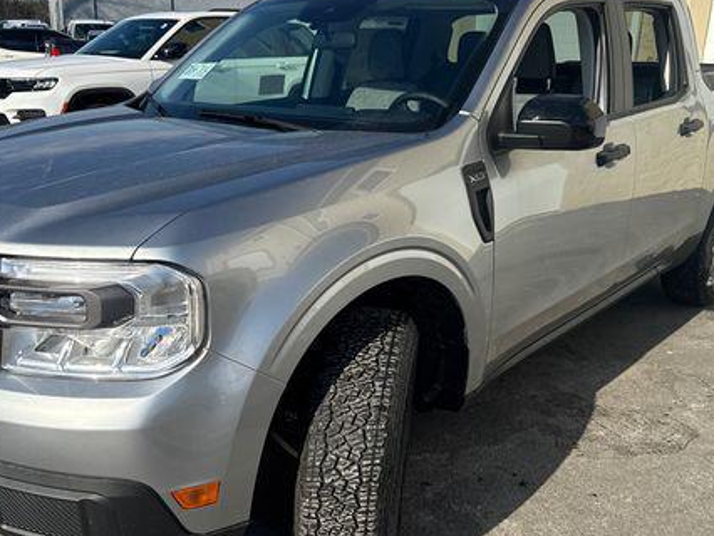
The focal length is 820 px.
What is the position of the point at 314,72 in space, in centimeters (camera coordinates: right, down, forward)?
(-17, -77, 325)

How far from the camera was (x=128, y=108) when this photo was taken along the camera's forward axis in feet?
11.5

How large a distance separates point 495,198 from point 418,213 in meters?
0.42

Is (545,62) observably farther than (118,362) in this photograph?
Yes

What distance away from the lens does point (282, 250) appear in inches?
78.4

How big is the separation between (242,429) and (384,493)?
578 mm

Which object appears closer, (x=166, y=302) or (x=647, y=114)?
(x=166, y=302)

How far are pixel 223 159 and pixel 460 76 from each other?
0.96 meters

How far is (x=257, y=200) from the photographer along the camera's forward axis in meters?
2.02

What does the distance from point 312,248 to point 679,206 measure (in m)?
2.80

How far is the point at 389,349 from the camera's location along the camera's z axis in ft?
7.74

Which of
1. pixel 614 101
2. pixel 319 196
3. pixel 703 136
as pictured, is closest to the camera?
pixel 319 196

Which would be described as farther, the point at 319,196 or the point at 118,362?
the point at 319,196

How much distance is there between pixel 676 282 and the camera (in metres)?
5.05

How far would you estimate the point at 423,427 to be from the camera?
346cm

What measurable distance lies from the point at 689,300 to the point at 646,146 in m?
1.73

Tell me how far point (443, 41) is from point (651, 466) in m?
1.82

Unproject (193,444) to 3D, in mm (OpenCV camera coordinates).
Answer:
(-375, 406, 1843)

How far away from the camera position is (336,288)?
212 cm

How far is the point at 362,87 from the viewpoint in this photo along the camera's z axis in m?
3.01

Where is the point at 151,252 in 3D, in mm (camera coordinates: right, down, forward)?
(-460, -36, 1807)

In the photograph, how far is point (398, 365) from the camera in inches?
92.7

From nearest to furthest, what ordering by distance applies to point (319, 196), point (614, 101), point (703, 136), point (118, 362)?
point (118, 362) → point (319, 196) → point (614, 101) → point (703, 136)
